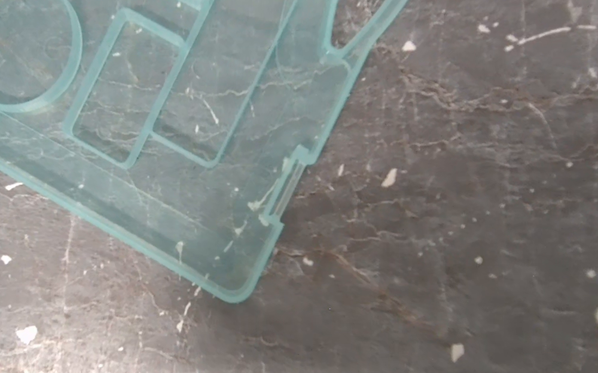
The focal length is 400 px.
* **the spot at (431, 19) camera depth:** 166 mm
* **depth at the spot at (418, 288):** 161 mm
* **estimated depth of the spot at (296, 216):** 152 mm
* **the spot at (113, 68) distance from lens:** 139 mm
